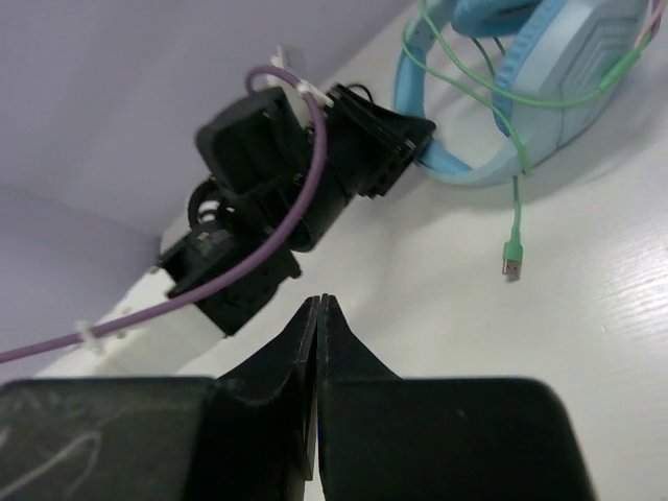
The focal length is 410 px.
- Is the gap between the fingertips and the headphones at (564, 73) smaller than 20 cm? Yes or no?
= no
